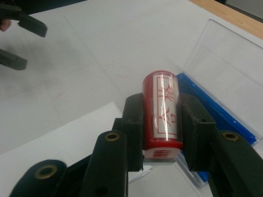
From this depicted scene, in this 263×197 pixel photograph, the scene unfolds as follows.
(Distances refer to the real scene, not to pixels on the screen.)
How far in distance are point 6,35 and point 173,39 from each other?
13.53 inches

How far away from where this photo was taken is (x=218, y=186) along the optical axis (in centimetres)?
6.4

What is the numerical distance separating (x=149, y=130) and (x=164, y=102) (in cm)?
1.6

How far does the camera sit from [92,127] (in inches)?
9.28

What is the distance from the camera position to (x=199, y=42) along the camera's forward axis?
0.240 meters

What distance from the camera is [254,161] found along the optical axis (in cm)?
5.4

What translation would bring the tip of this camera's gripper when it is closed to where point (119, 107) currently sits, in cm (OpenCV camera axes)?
(-3.3, 0.7, 14.3)

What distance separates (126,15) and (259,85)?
0.322m

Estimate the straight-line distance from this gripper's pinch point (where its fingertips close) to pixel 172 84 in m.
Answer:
0.021

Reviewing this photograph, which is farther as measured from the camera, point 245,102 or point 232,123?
point 245,102

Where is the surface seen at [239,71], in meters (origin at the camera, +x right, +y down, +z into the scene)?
(0.139, -0.035, 0.220)

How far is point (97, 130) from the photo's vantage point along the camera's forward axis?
0.762 ft

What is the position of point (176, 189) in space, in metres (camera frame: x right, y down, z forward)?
(0.047, 0.095, 0.184)

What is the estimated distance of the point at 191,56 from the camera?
260 mm

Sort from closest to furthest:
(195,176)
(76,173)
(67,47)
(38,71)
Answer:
(76,173)
(195,176)
(38,71)
(67,47)

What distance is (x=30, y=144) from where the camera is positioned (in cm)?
22.7

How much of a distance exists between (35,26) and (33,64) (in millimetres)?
66

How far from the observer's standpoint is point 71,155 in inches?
8.43

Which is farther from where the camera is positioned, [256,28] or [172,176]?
[256,28]

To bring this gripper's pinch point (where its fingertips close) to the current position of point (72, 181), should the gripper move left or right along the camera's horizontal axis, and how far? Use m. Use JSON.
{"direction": "left", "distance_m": 0.038}

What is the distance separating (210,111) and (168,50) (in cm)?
15.4

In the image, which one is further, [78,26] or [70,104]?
[78,26]

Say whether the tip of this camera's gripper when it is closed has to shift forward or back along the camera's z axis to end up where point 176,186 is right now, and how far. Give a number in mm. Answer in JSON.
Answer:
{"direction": "forward", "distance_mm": 74}

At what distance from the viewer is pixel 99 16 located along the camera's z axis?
41.9cm

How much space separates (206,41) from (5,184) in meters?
0.292

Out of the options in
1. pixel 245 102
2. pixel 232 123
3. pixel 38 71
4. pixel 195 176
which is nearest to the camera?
pixel 195 176

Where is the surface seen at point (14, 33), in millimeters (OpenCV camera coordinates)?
(-243, -137, 389)
